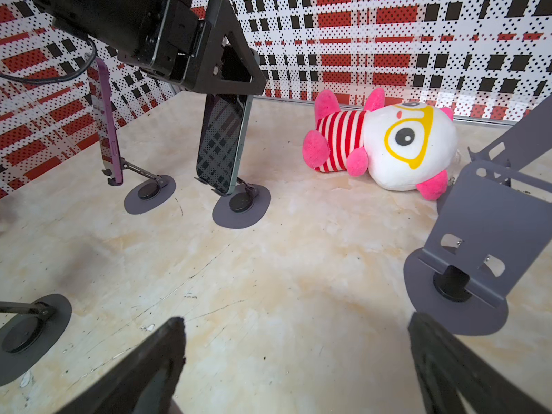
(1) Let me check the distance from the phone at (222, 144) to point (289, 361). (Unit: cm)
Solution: 21.8 centimetres.
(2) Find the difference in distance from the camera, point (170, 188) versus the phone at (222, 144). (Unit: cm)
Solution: 13.5 centimetres.
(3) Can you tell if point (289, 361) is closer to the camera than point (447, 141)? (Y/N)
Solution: Y.
